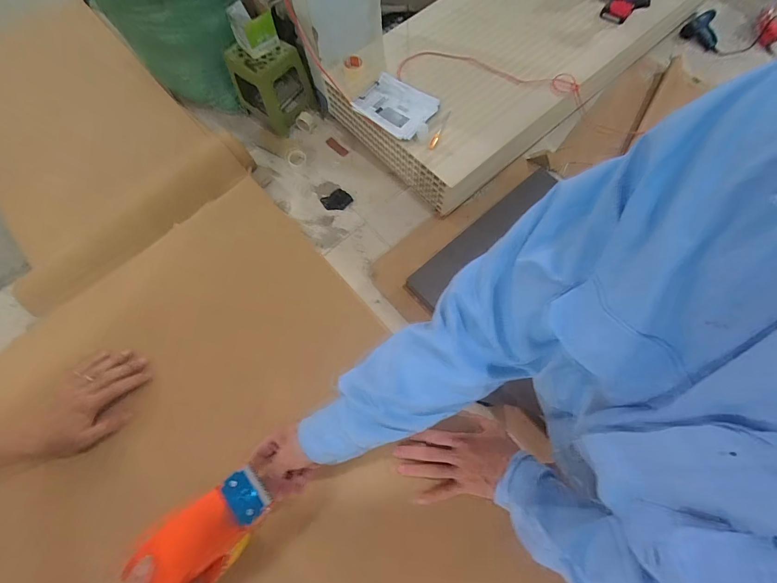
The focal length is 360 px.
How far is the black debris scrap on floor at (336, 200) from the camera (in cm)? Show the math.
Endpoints: (325, 208), (349, 193)
Physical span: about 13.3 cm
Apparent span = sqrt((349 - 325)^2 + (208 - 193)^2) = 28 px
Depth = focal length * physical span / apparent span = 360 * 13.3 / 28 = 171.0 cm
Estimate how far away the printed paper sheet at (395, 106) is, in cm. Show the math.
Endpoints: (370, 86), (425, 124)
Physical span: about 28.7 cm
Apparent span = sqrt((425 - 370)^2 + (124 - 86)^2) = 67 px
Depth = focal length * physical span / apparent span = 360 * 28.7 / 67 = 154.2 cm
